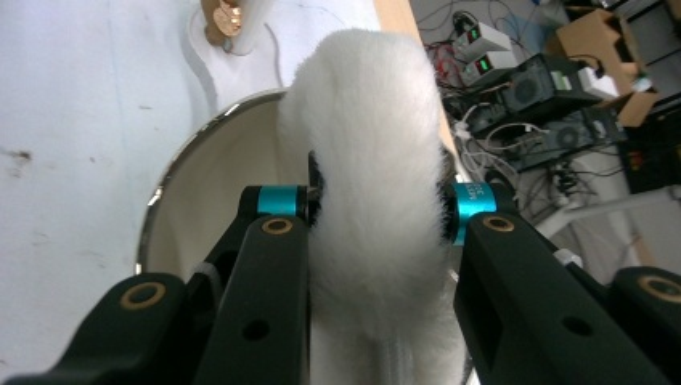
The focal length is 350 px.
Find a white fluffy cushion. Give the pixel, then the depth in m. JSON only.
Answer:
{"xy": [373, 127], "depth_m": 0.089}

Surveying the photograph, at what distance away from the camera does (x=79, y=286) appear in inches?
6.05

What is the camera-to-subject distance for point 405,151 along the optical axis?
89 mm

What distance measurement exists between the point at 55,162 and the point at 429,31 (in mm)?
1717

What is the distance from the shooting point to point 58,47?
177 mm

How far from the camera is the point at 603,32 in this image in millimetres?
1942

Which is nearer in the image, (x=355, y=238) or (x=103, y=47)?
(x=355, y=238)

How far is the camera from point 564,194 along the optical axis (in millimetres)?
1625

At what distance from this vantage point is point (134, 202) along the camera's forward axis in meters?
0.174

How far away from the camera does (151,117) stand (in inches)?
7.50

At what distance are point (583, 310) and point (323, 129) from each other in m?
0.069

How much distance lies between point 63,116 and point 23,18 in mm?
54

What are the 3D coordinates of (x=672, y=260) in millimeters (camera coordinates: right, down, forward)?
(1302, 270, 1361)

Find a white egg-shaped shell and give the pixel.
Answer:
[199, 193]

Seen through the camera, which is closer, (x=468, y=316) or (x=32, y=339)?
(x=468, y=316)

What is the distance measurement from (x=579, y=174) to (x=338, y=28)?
72.01 inches

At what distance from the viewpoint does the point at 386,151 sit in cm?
8.8

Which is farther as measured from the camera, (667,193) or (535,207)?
(535,207)

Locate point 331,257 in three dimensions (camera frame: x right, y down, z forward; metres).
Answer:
(-0.002, 0.016, 0.086)
